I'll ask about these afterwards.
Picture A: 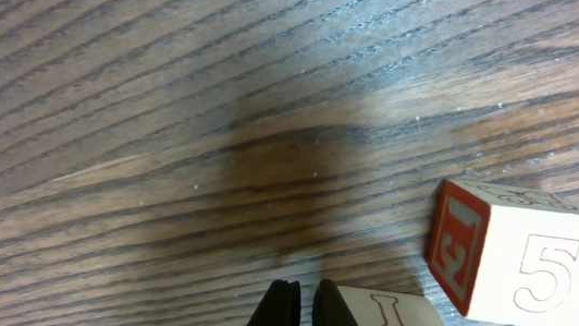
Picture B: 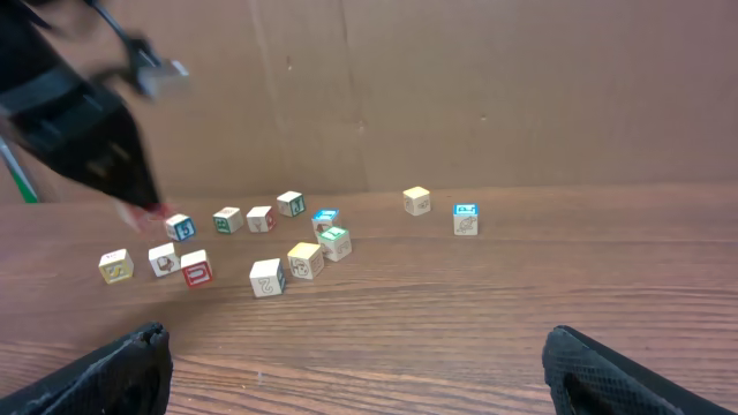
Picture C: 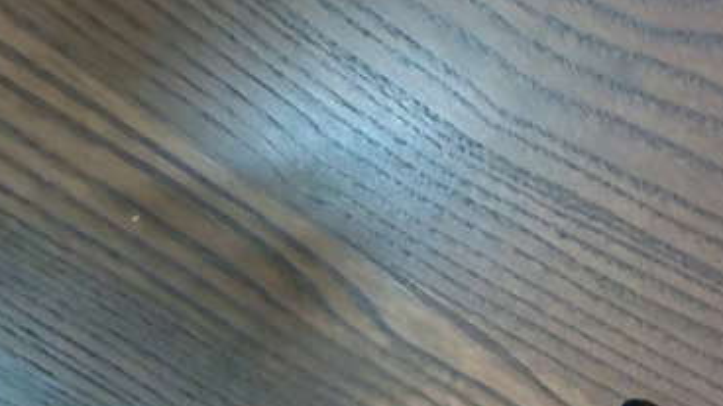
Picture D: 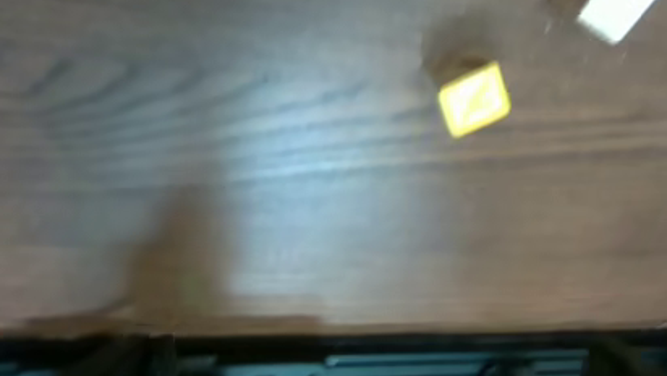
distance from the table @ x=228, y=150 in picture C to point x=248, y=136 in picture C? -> The table @ x=228, y=150 in picture C and point x=248, y=136 in picture C sit about 6mm from each other.
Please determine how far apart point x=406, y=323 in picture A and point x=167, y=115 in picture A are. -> distance from point x=406, y=323 in picture A to point x=167, y=115 in picture A is roughly 93mm
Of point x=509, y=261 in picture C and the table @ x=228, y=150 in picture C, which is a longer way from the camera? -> Of point x=509, y=261 in picture C and the table @ x=228, y=150 in picture C, the more distant from the viewpoint is point x=509, y=261 in picture C.
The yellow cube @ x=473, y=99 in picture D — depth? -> Relative to the camera, the yellow cube @ x=473, y=99 in picture D sits at a depth of 251mm.
